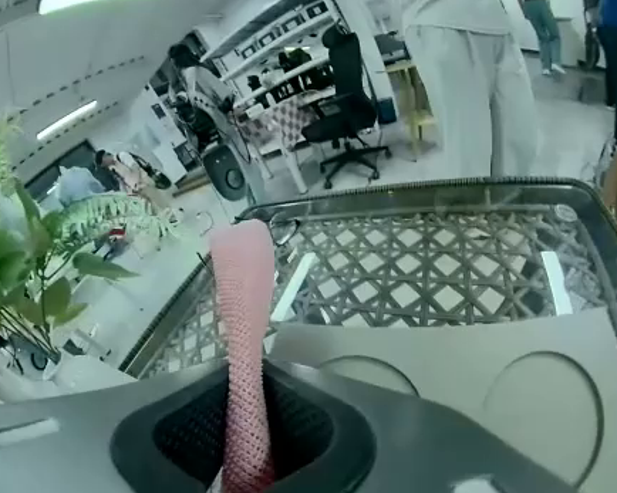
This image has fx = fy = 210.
The distance of the surface at [350, 100] from the surface at [188, 260] is about 6.4 ft.
Of the surface at [357, 182] and the surface at [366, 230], the shallower in depth is the surface at [366, 230].
From the viewpoint of this photo, the surface at [350, 100] is 4.5 ft away.
The z-distance from the camera to the surface at [385, 112] is 8.1 ft.
Along the camera's viewing axis, the surface at [189, 110] is 3.9 ft out.
The distance of the surface at [323, 115] from the surface at [189, 110] is about 3.8 ft.
